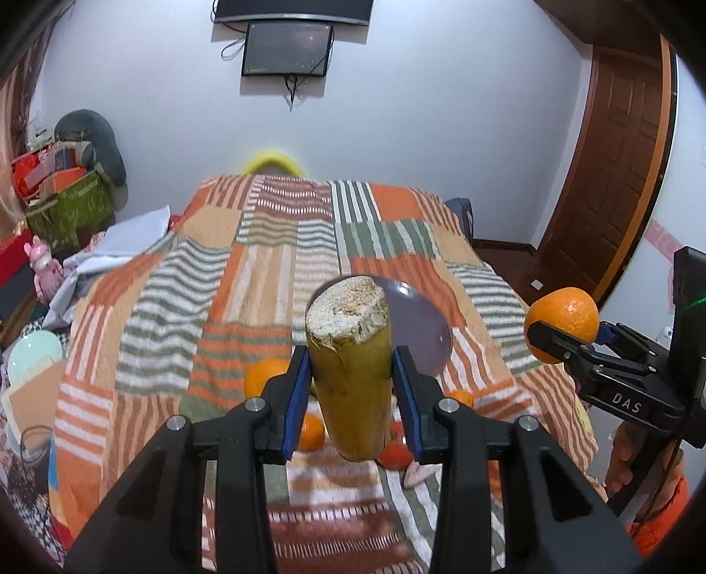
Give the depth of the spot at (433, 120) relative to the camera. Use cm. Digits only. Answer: 126.8
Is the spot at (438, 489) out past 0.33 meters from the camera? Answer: no
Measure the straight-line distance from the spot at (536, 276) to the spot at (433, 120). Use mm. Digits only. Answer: 1369
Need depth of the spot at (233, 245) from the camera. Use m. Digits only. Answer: 0.449
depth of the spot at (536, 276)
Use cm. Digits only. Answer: 175.2
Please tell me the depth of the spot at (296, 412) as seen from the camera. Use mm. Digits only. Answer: 80
